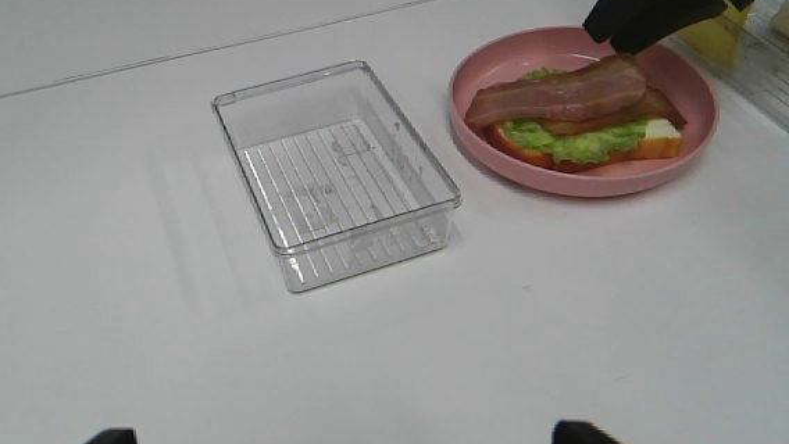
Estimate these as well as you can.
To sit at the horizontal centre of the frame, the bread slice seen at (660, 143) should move left.
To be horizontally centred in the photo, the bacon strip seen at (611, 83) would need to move left.
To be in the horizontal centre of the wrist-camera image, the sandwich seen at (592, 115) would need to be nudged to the left.
